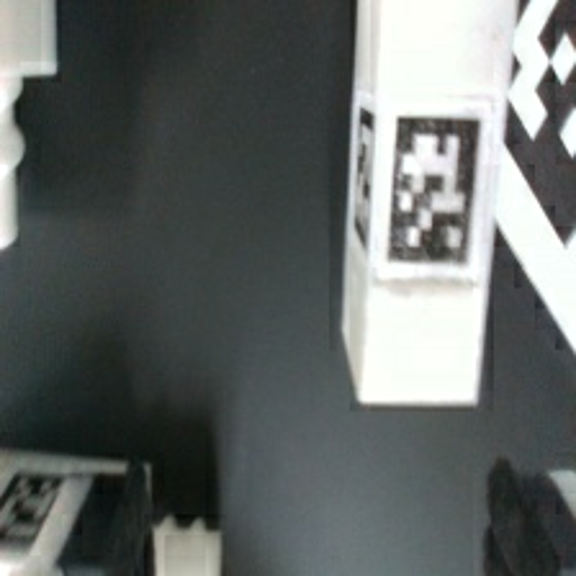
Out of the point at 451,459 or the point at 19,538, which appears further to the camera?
the point at 451,459

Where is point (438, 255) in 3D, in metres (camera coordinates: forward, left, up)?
(0.099, -0.036, 0.004)

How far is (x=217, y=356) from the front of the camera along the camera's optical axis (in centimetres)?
13.3

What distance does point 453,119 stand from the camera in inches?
3.69

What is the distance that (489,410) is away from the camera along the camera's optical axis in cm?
14.0

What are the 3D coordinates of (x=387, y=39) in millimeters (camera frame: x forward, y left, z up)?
(90, -21, 30)

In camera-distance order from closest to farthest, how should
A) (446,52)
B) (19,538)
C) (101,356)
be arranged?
(446,52), (19,538), (101,356)

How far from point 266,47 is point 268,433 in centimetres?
7.0

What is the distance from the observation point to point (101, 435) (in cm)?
13.7

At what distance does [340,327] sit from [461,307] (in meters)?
0.042

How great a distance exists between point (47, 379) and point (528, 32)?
0.527 ft

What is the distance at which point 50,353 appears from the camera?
0.430 feet

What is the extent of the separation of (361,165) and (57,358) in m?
0.102

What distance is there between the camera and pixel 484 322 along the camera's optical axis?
13.5cm

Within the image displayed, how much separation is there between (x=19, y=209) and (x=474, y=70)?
128 mm

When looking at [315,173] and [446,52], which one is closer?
[446,52]

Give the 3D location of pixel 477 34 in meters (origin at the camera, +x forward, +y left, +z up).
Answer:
(0.091, -0.041, 0.031)

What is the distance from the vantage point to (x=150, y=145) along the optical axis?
0.122 metres

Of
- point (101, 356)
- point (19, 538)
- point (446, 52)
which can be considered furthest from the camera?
point (101, 356)

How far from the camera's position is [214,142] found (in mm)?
122

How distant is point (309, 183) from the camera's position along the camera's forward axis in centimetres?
12.5

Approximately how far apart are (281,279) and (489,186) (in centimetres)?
6.1
